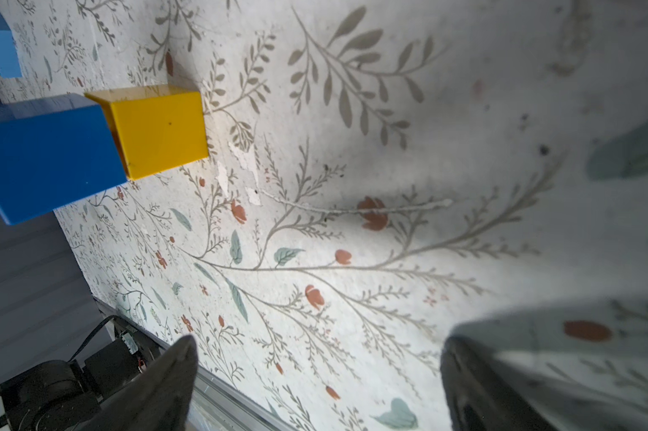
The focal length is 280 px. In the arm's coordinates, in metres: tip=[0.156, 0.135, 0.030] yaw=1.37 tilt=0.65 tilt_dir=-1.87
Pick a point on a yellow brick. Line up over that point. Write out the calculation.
Yellow brick: at (155, 118)
Going straight down, the gripper lands at: (364, 301)
Error right in the image ≈ -0.096 m
Error up in the image ≈ 0.061 m
Image right, in the arm's axes = (cos(yaw), sin(yaw)) = (cos(1.37), sin(1.37)) = (0.199, 0.980)
Image up, in the arm's axes = (-sin(yaw), cos(yaw)) = (-0.980, 0.199)
Move = error right × image right + error up × image up = -0.096 × (0.199, 0.980) + 0.061 × (-0.980, 0.199) = (-0.079, -0.082) m
New position = tip + move = (0.156, 0.135) + (-0.079, -0.082) = (0.077, 0.053) m
Distance to move = √((-0.079)² + (-0.082)²) = 0.114 m
Lined up before moving (within 0.02 m)? 0.114 ≥ 0.02, so no
